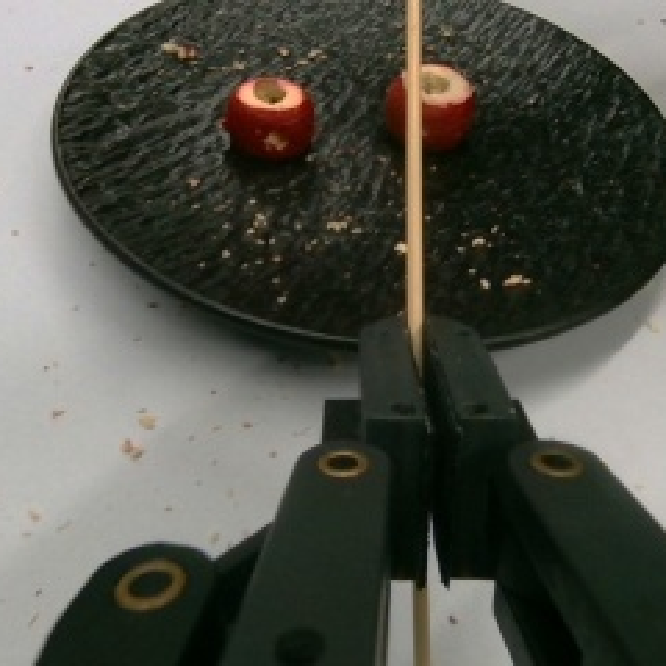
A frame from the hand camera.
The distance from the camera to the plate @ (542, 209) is 19.6cm.
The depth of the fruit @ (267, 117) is 19.1cm.
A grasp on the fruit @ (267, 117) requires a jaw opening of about 2.9cm.
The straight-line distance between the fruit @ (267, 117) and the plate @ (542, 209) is 9.3cm.
